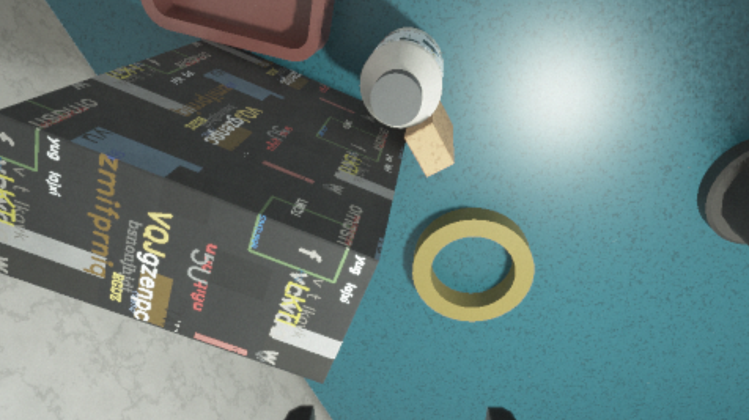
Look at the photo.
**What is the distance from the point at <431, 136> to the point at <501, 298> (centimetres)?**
roughly 19.5 centimetres

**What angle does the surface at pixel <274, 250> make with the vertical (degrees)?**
roughly 90°

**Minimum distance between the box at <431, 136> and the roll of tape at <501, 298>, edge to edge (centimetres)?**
roughly 7.0 centimetres

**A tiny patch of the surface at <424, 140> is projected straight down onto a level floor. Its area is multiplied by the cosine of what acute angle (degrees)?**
roughly 1°

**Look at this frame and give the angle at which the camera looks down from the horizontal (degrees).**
roughly 63°

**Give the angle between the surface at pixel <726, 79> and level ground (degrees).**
roughly 0°

